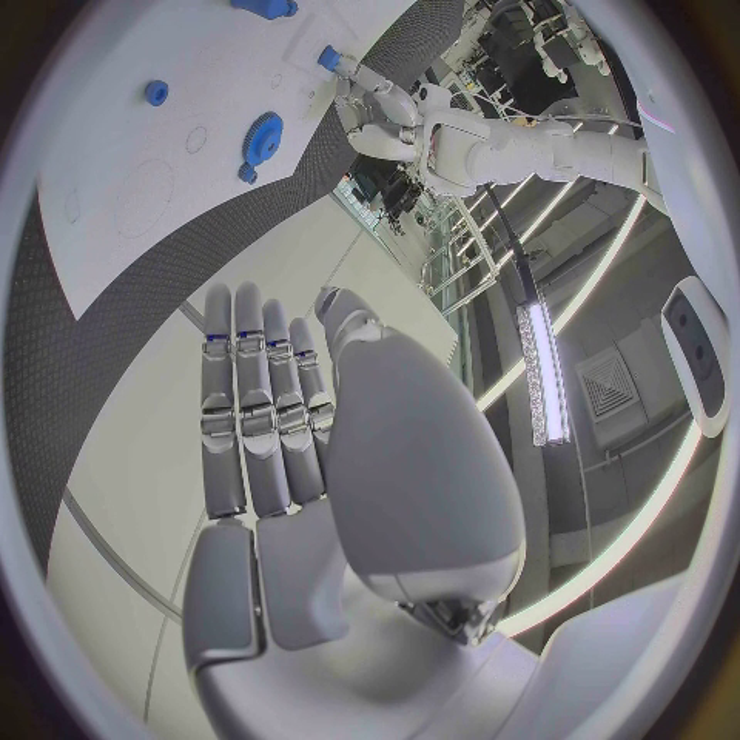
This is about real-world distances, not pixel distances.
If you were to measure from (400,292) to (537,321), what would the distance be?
92.2cm

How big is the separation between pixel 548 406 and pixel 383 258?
44.83 inches

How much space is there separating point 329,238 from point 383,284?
16.53 inches

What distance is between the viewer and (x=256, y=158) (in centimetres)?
16.8

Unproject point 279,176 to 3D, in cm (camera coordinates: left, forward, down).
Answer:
(14.0, 27.8, -26.0)

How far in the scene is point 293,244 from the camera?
114.1cm

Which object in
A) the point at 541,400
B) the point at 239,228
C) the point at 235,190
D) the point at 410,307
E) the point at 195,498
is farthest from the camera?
the point at 410,307

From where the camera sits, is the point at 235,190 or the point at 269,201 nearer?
the point at 235,190

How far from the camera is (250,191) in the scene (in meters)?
0.240

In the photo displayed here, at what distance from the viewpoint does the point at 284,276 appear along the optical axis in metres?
1.141

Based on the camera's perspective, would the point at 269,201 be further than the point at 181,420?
No

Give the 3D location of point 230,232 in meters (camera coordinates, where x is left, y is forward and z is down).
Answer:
(0.213, 0.269, -0.177)

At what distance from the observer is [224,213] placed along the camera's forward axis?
0.720ft

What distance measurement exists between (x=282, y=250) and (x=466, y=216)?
49.13 inches

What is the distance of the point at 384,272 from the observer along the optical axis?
1.307 metres

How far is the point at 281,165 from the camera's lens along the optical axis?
0.838 ft

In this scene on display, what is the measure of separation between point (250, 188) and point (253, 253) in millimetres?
1024

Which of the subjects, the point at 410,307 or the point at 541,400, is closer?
the point at 541,400

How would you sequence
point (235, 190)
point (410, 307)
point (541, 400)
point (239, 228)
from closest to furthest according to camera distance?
point (235, 190)
point (239, 228)
point (541, 400)
point (410, 307)

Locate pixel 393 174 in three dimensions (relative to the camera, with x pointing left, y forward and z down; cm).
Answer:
(-24.9, 139.8, -125.7)

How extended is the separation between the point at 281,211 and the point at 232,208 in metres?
0.195

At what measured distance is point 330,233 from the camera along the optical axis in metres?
1.204

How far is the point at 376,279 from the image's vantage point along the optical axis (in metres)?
1.305
